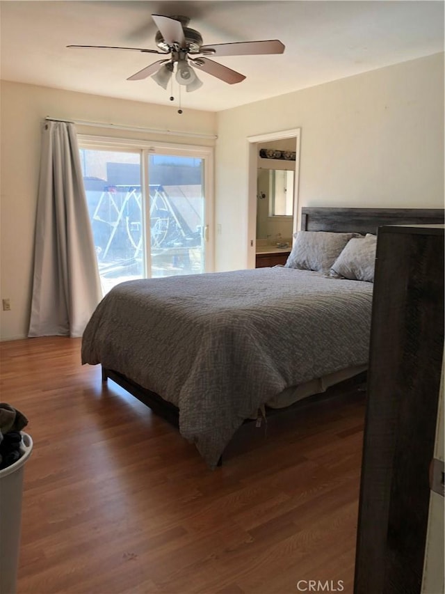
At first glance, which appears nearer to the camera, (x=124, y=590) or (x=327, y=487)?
(x=124, y=590)

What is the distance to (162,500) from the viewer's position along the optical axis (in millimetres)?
2051

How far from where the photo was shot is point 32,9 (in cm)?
255

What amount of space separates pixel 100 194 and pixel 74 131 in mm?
716

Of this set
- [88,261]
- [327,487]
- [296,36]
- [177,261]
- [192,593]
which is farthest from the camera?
[177,261]

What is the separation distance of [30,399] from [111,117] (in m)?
3.13

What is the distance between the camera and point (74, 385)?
3393mm

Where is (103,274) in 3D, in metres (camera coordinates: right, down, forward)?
(-1.35, -0.25, 5.15)

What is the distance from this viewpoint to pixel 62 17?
2.66 m

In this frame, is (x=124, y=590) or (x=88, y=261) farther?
(x=88, y=261)

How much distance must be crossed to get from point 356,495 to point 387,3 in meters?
2.55

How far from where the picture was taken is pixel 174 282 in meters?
3.29

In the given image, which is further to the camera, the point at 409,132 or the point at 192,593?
the point at 409,132

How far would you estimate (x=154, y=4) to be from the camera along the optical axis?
8.23ft

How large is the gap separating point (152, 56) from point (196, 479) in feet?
9.78

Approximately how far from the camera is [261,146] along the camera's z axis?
5820mm

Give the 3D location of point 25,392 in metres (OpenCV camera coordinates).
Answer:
(-1.41, 0.68, 3.23)

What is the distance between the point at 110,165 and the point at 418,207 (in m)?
3.23

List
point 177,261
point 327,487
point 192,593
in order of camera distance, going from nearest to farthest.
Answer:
1. point 192,593
2. point 327,487
3. point 177,261

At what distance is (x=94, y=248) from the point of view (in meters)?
4.82

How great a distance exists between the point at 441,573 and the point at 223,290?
7.67 feet

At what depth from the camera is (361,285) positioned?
3.24m

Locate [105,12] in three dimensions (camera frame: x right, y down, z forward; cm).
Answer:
(-68, -164, 261)
